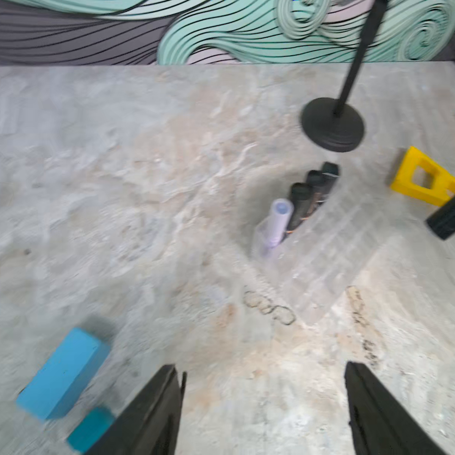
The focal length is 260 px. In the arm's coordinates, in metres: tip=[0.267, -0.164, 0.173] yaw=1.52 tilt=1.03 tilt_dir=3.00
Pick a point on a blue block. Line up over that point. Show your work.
Blue block: pixel (49, 397)
Going straight down, the gripper lands at: (236, 391)
Gap right in the picture ≈ -0.143 m
Gap up in the picture ≈ -0.005 m
Picture right, in the arm's axes = (cos(yaw), sin(yaw)) = (cos(1.52), sin(1.52)) = (0.051, 0.999)
Picture up, in the arm's axes = (-sin(yaw), cos(yaw)) = (-0.999, 0.051)
Move = gap right × picture right + gap up × picture up = -0.143 × (0.051, 0.999) + (-0.005) × (-0.999, 0.051) = (-0.002, -0.143) m
Target = tip + move = (0.267, -0.164) + (-0.002, -0.143) = (0.265, -0.307) m
Length of the move = √((-0.002)² + (-0.143)²) = 0.143 m
Lined up before moving (within 0.02 m)? 0.143 ≥ 0.02, so no
